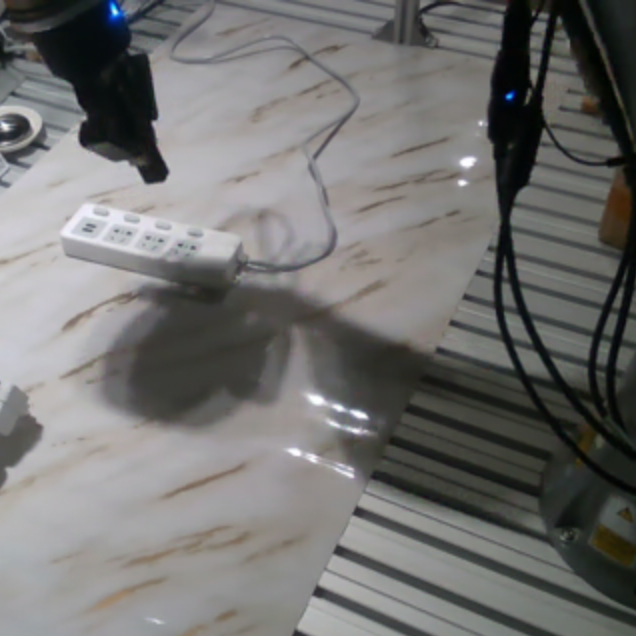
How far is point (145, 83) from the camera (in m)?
0.823
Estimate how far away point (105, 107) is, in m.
0.759
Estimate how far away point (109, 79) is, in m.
0.766
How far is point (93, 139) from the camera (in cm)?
75.2
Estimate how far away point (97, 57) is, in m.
0.730
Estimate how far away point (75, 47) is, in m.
0.721
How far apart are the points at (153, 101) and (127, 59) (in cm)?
4.7
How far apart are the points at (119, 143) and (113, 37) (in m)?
0.085
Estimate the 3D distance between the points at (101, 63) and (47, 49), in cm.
4.3
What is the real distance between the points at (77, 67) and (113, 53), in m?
0.031
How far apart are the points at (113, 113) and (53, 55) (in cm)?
6.7
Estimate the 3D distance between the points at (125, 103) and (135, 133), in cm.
3.0
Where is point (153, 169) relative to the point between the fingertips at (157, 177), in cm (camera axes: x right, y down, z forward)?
-0.1, -0.3, -2.1
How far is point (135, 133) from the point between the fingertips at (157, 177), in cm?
6.2
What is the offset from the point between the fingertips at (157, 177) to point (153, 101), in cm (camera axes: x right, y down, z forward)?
-0.1, -6.4, -2.2
